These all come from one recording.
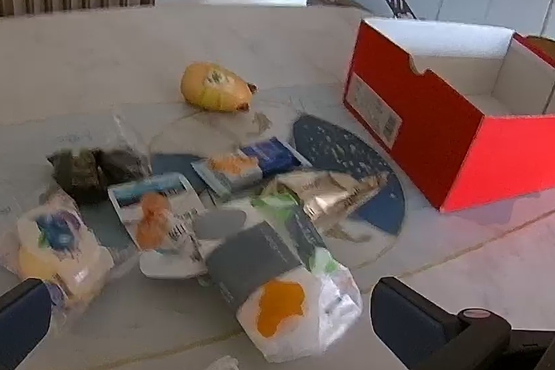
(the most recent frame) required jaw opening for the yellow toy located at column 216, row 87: 1.9 in
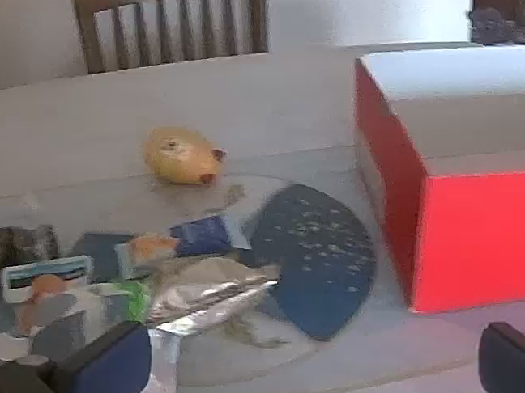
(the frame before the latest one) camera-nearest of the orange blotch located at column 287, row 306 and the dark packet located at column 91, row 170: the orange blotch
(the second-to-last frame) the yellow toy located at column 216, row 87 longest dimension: 3.0 in
